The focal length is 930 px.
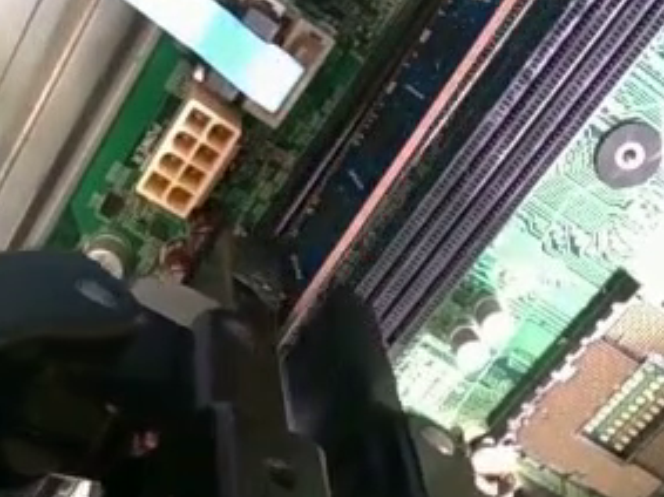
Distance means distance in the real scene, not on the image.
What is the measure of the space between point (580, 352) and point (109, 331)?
0.11m

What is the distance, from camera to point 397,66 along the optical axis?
0.15 m

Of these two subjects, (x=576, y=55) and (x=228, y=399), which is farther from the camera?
(x=576, y=55)

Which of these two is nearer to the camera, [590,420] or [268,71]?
[268,71]

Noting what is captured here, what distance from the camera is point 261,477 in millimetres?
90

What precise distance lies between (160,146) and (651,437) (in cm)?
11.8

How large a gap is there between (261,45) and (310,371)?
49mm

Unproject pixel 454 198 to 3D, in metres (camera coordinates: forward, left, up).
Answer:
(0.168, -0.021, 0.008)

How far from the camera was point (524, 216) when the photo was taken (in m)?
0.18

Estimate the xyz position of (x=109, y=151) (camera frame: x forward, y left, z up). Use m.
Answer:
(0.166, 0.040, 0.017)

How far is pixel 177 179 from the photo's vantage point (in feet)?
0.51

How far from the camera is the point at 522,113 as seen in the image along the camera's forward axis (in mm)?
163

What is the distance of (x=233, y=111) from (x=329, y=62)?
1.8 cm

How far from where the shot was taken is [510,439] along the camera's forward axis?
19.3cm

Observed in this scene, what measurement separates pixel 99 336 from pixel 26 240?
0.281 feet

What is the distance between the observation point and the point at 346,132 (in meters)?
0.16

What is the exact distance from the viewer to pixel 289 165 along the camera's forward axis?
16.5cm

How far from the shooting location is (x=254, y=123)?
6.31 inches

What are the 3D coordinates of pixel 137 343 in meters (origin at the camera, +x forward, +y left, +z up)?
(0.107, 0.023, -0.011)

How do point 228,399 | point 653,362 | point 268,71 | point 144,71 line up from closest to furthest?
point 228,399, point 268,71, point 144,71, point 653,362

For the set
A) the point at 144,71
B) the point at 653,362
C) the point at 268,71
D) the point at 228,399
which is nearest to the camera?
the point at 228,399

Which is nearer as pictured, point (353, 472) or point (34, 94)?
point (353, 472)
